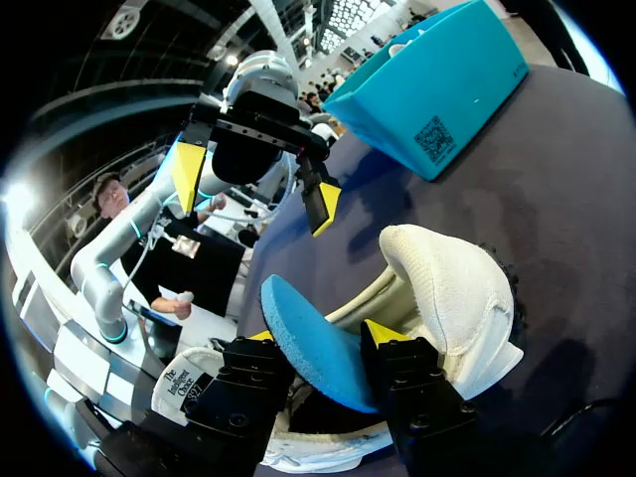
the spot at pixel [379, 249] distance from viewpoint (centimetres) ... 25.6
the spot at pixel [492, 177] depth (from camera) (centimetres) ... 15.9
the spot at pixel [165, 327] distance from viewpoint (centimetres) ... 189.9
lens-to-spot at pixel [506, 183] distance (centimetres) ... 14.3
